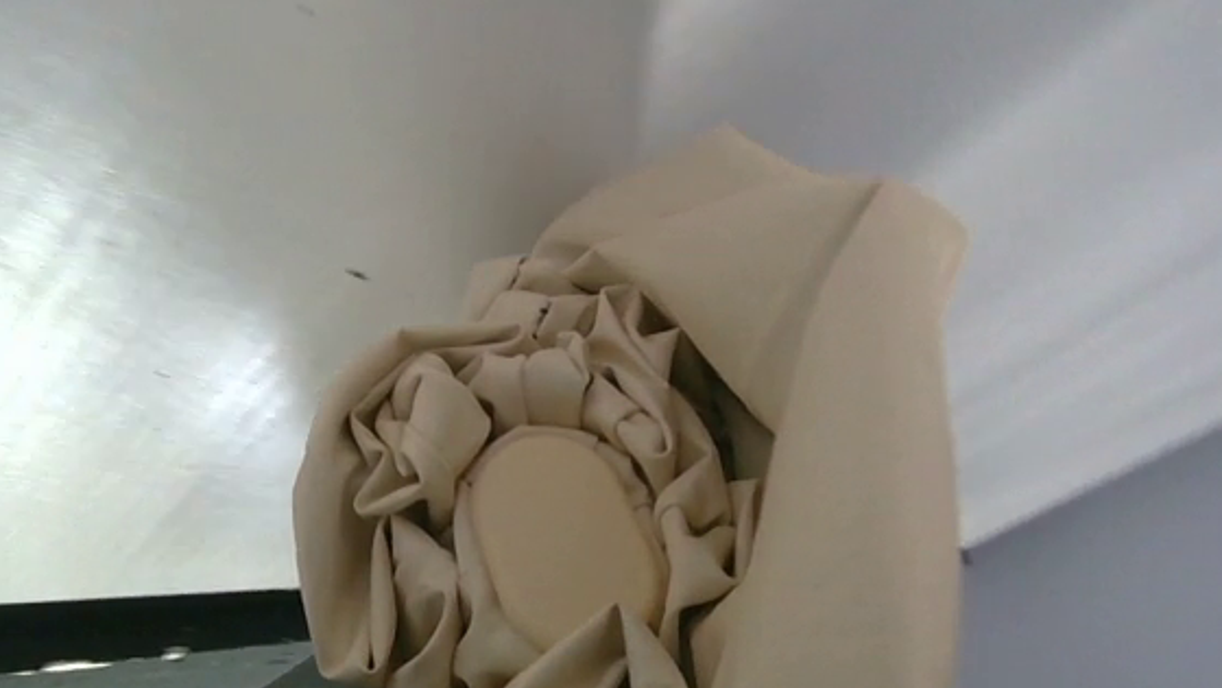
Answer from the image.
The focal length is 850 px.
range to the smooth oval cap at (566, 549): 3 inches.
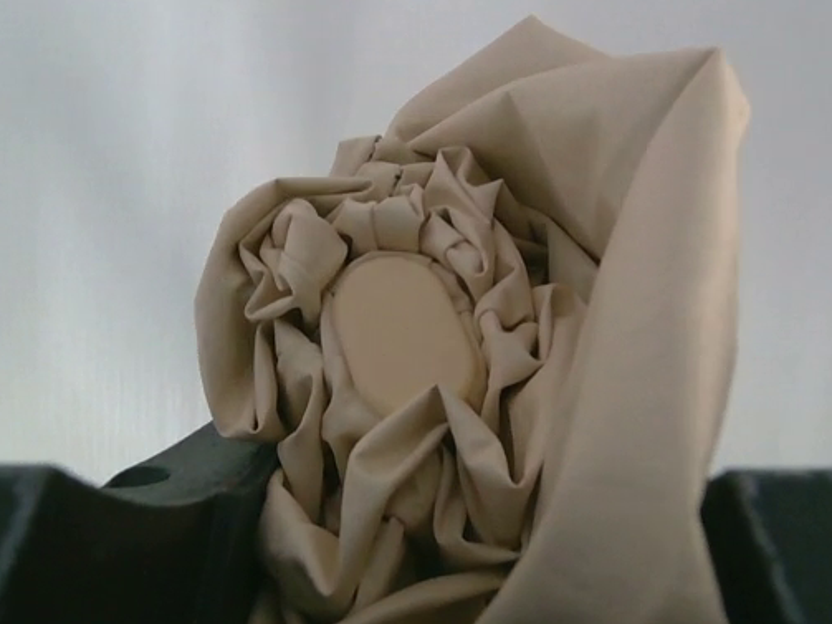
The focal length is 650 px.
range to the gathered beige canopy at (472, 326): 3 inches.
